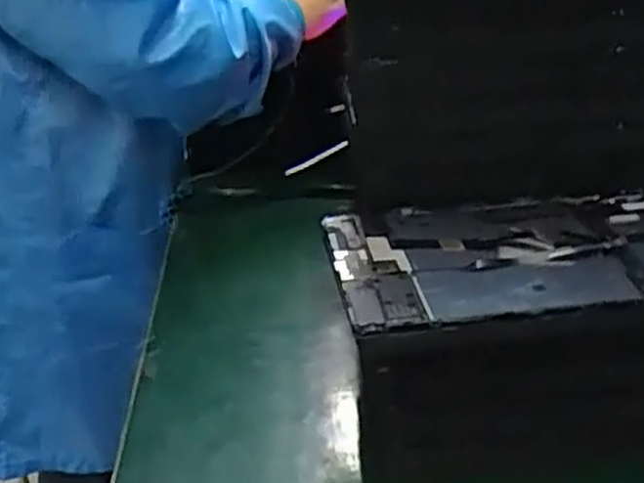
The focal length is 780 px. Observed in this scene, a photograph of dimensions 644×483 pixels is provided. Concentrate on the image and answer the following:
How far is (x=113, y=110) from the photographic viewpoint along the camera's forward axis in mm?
817

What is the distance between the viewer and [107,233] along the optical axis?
85.1 centimetres

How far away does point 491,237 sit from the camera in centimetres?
52.8

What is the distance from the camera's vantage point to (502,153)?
0.604 metres

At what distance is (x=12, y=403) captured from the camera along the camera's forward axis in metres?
0.930

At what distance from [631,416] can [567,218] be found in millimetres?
138

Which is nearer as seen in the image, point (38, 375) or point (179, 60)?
point (179, 60)

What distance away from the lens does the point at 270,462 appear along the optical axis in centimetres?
54.0

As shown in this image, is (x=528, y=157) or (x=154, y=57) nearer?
(x=528, y=157)

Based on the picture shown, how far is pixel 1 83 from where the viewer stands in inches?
32.20

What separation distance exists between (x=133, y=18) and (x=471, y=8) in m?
0.326

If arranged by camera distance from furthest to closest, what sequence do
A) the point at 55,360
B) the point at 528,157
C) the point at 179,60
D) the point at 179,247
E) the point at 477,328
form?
the point at 55,360 > the point at 179,247 > the point at 179,60 > the point at 528,157 > the point at 477,328

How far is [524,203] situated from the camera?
56.1 centimetres

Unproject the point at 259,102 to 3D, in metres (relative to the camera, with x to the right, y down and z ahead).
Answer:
(-0.066, -0.146, 0.818)

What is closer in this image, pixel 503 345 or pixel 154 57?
pixel 503 345

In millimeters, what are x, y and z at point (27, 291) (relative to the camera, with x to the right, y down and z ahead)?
(-321, 55, 847)

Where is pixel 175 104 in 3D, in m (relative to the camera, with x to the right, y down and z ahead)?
(-0.150, -0.140, 0.795)

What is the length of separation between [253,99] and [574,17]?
365 mm

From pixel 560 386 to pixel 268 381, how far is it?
231 millimetres

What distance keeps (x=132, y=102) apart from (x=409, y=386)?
473 millimetres

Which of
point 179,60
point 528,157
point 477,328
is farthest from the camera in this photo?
point 179,60

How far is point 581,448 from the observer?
52.2 cm

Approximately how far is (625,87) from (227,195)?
0.506 metres
